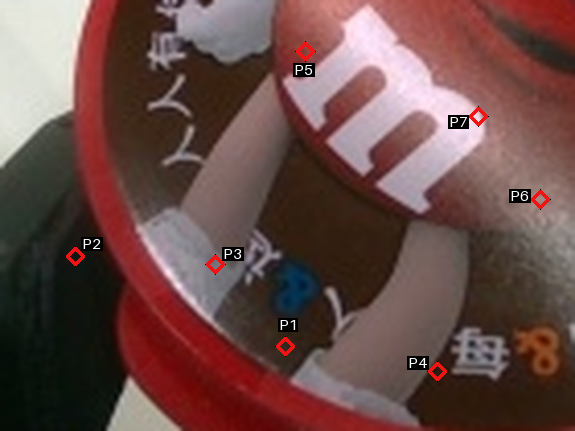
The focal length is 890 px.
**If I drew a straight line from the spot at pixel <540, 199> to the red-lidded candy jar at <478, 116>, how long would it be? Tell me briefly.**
It comes to 0.9cm.

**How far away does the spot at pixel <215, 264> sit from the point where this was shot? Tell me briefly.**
It's about 7.0cm away.

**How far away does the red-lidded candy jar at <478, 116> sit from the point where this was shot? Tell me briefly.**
I'd say 7.2cm.

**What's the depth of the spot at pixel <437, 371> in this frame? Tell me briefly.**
6.5cm, roughly.

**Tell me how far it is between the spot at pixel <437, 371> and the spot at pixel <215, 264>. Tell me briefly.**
It's about 1.9cm.

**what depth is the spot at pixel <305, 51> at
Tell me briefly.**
Somewhere near 7.6cm.

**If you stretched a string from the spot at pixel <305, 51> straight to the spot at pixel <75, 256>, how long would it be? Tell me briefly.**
Best guess: 2.6cm.

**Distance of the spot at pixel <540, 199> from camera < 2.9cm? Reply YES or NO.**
NO.

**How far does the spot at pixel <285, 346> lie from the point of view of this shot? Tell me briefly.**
That's 6.7cm.

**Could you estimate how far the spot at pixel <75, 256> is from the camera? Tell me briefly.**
Depth: 8.0cm.

